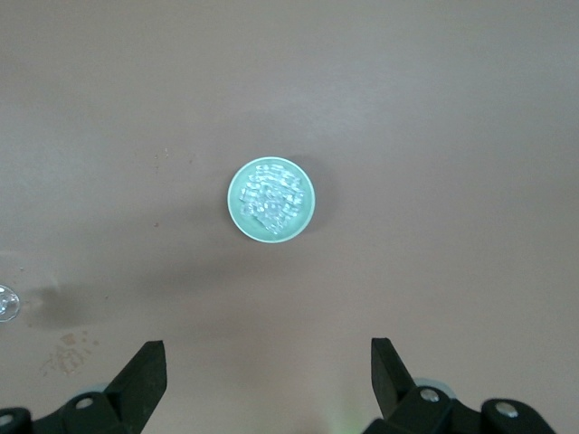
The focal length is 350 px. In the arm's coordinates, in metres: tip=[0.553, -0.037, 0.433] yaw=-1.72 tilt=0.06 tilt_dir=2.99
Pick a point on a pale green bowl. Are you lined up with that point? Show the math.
Pale green bowl: pixel (248, 223)
Going straight down, the gripper lands at: (282, 210)
Gap right in the image ≈ -0.055 m
Gap up in the image ≈ -0.020 m
Image right, in the arm's axes = (cos(yaw), sin(yaw)) = (cos(-1.72), sin(-1.72)) = (-0.149, -0.989)
Image up, in the arm's axes = (-sin(yaw), cos(yaw)) = (0.989, -0.149)
Move = gap right * image right + gap up * image up = -0.055 * (-0.149, -0.989) + (-0.020) * (0.989, -0.149) = (-0.012, 0.057) m
Goal = tip + move = (0.553, -0.037) + (-0.012, 0.057) = (0.541, 0.020) m
Distance to move = sqrt((-0.012)^2 + 0.057^2) = 0.058 m
Lined up (within 0.02 m)? 0.058 >= 0.02, so no
